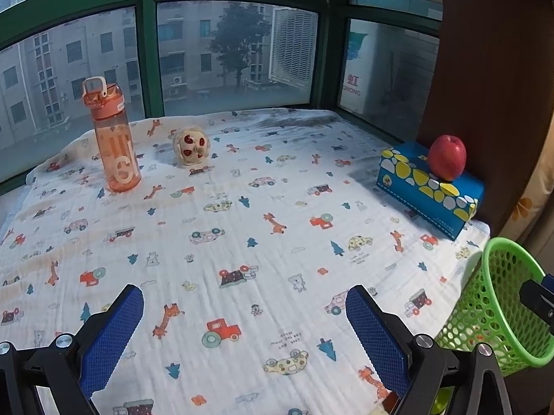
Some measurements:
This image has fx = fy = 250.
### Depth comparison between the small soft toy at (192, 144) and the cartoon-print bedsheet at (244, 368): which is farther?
The small soft toy

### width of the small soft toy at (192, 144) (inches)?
3.1 in

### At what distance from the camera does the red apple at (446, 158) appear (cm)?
33.3 cm

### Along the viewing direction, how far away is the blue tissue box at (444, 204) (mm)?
352 mm

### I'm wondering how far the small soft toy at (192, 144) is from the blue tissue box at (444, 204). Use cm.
51.3 cm

